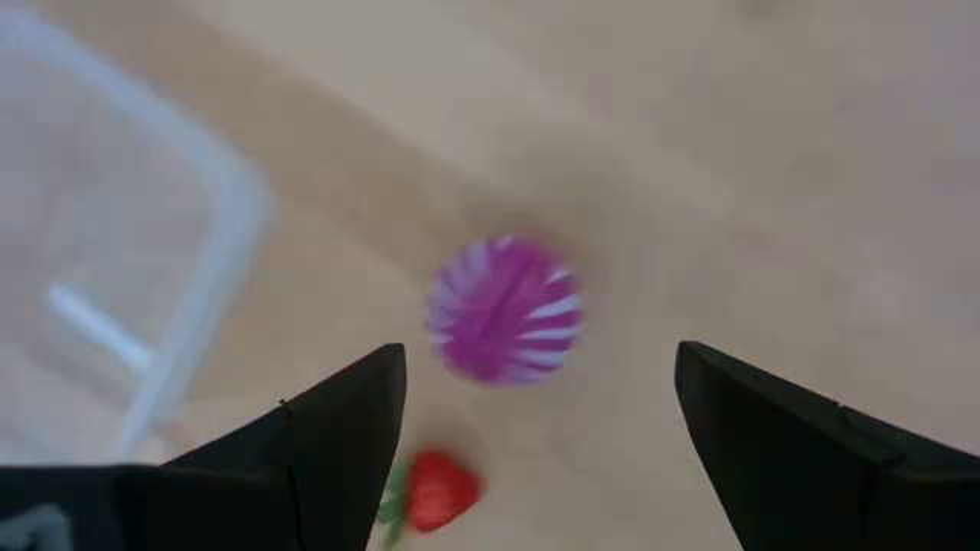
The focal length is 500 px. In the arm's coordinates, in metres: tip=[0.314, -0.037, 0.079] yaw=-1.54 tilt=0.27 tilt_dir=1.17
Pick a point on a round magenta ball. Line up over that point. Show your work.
Round magenta ball: pixel (506, 308)
Spot straight below the gripper: (566, 294)
Gap right in the picture ~ -0.019 m
Gap up in the picture ~ -0.004 m
Picture right, in the arm's axes = (cos(yaw), sin(yaw)) = (cos(-1.54), sin(-1.54)) = (0.031, -1.000)
Picture up, in the arm's axes = (-sin(yaw), cos(yaw)) = (1.000, 0.031)
Move = gap right * picture right + gap up * picture up = -0.019 * (0.031, -1.000) + (-0.004) * (1.000, 0.031) = (-0.005, 0.019) m
Goal = tip + move = (0.314, -0.037) + (-0.005, 0.019) = (0.309, -0.018) m
Length of the move = sqrt((-0.005)**2 + 0.019**2) = 0.01965 m
Lined up to begin with (within 0.02 m)? 0.01965 < 0.02, so yes
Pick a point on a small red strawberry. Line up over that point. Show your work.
Small red strawberry: pixel (441, 489)
Spot straight below the gripper: (566, 294)
Gap right in the picture ~ -0.047 m
Gap up in the picture ~ -0.085 m
Picture right, in the arm's axes = (cos(yaw), sin(yaw)) = (cos(-1.54), sin(-1.54)) = (0.031, -1.000)
Picture up, in the arm's axes = (-sin(yaw), cos(yaw)) = (1.000, 0.031)
Move = gap right * picture right + gap up * picture up = -0.047 * (0.031, -1.000) + (-0.085) * (1.000, 0.031) = (-0.086, 0.044) m
Goal = tip + move = (0.314, -0.037) + (-0.086, 0.044) = (0.228, 0.007) m
Length of the move = sqrt((-0.086)**2 + 0.044**2) = 0.097 m
Lined up to begin with (within 0.02 m)? 0.097 >= 0.02, so no
